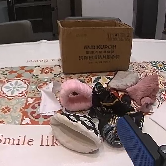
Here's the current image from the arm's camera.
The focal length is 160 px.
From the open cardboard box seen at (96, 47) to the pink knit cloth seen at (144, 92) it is 0.199 m.
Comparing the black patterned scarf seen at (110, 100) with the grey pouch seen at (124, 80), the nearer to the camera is the black patterned scarf.
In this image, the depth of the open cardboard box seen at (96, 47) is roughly 0.467 m.
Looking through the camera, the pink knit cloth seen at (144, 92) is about 0.376 m away.
